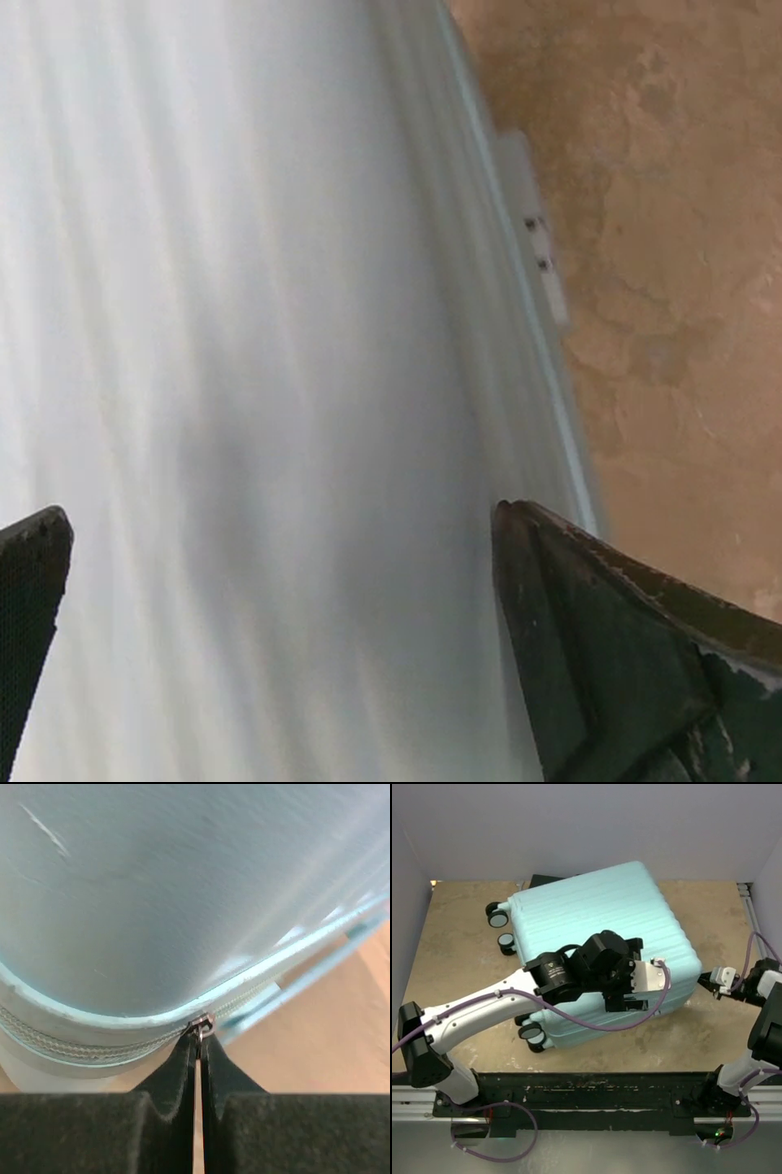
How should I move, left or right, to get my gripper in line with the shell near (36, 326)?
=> Left
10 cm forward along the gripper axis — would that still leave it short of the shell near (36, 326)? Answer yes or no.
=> No
